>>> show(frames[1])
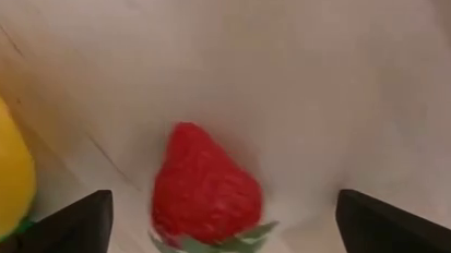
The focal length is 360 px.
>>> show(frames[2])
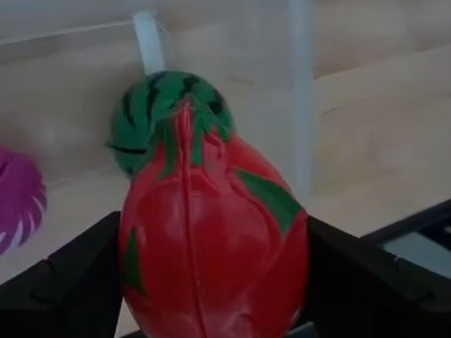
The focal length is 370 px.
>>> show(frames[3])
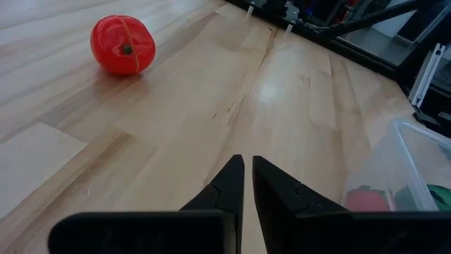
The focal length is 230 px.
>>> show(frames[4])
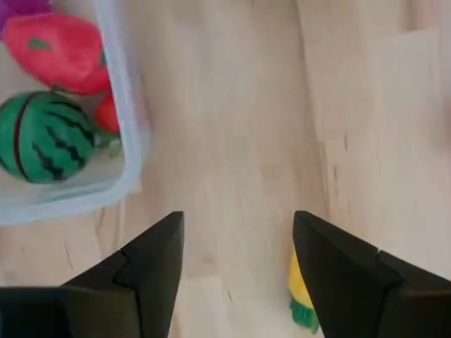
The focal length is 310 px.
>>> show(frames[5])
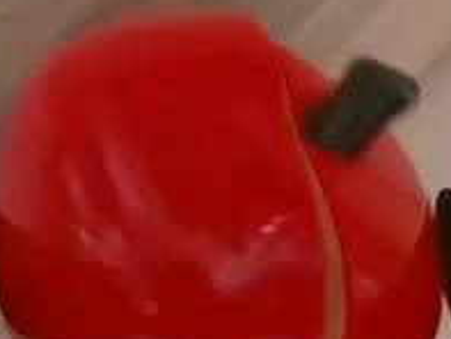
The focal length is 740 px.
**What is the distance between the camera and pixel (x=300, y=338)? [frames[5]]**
93 mm

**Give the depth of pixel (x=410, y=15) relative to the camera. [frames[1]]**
95 mm

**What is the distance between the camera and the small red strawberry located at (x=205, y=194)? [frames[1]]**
86 mm

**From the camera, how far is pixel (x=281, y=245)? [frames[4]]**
244 mm

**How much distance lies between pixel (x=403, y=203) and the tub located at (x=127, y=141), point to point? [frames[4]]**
208 mm

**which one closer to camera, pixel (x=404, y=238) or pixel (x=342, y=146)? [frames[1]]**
pixel (x=404, y=238)

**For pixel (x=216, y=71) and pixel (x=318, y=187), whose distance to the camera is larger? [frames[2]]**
pixel (x=318, y=187)

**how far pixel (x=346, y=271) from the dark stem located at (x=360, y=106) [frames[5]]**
20 mm

